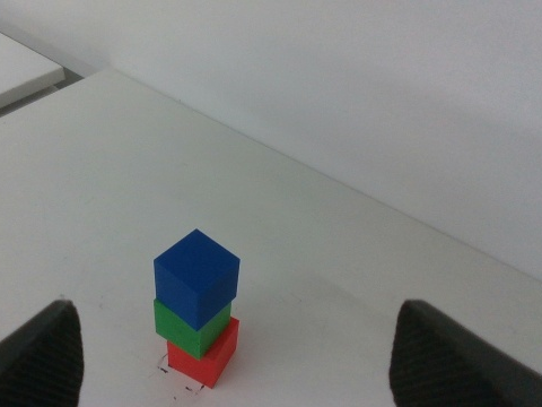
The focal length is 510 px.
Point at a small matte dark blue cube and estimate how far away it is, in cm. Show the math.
Pixel: (197, 266)
Endpoints: (170, 308), (221, 246)
Size in the image = sqrt((221 - 170)**2 + (308 - 246)**2) = 80 px
Actual size ~ 6.6 cm
Distance = focal length * actual size / size in the image = 510 * 6.6 / 80 = 42.1 cm
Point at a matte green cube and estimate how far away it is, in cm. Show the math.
Pixel: (194, 340)
Endpoints: (156, 328), (221, 331)
Size in the image = sqrt((221 - 156)**2 + (331 - 328)**2) = 65 px
Actual size ~ 5.8 cm
Distance = focal length * actual size / size in the image = 510 * 5.8 / 65 = 45.5 cm
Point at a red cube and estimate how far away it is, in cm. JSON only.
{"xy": [204, 369], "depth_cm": 46.7}
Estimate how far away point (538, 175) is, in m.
0.54
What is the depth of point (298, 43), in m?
0.64
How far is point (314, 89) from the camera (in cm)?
66.2
